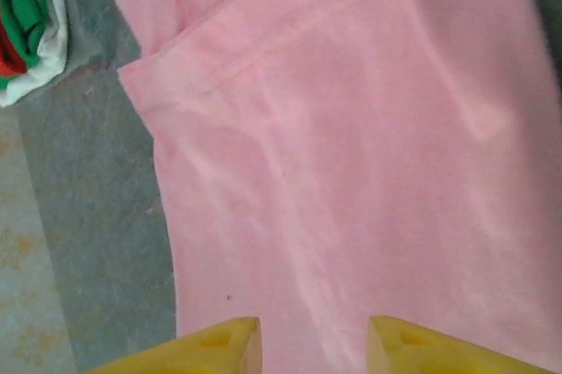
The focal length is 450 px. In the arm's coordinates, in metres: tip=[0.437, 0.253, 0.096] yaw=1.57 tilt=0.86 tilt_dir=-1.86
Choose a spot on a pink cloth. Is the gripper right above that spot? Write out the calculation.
Pink cloth: pixel (343, 84)
Where the gripper would land: (479, 246)
Error right in the image ≈ -0.053 m
Error up in the image ≈ 0.046 m
Image right, in the arm's axes = (cos(yaw), sin(yaw)) = (cos(1.57), sin(1.57)) = (0.001, 1.000)
Image up, in the arm's axes = (-sin(yaw), cos(yaw)) = (-1.000, 0.001)
Move = error right × image right + error up × image up = -0.053 × (0.001, 1.000) + 0.046 × (-1.000, 0.001) = (-0.046, -0.053) m
New position = tip + move = (0.437, 0.253) + (-0.046, -0.053) = (0.391, 0.200) m
Length of the move = √((-0.046)² + (-0.053)²) = 0.070 m
Lined up (within 0.02 m)? 0.070 ≥ 0.02, so no
